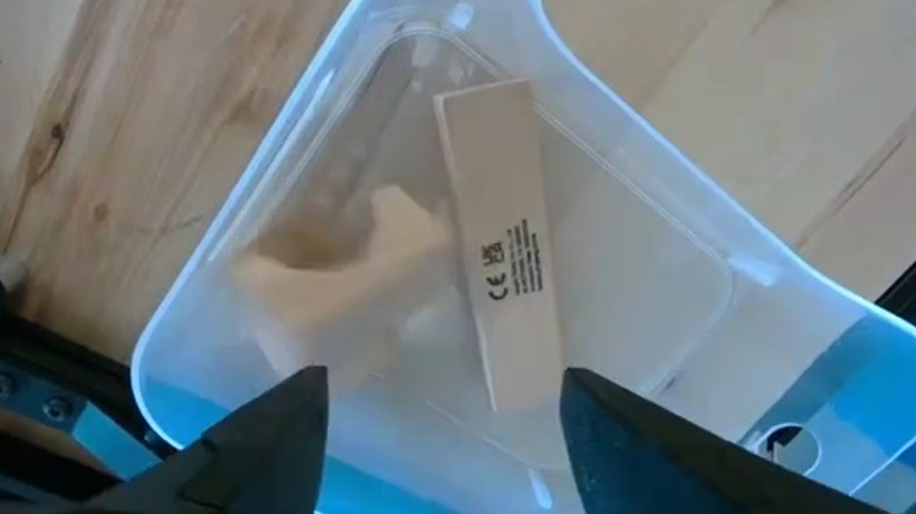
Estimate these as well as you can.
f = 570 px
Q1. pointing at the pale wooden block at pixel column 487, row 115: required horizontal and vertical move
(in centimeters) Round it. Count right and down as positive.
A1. (2, -5)

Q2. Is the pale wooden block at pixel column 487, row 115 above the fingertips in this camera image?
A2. Yep.

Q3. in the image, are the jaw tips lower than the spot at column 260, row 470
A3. Nope.

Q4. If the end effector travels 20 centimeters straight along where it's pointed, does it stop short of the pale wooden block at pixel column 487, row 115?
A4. Nope.

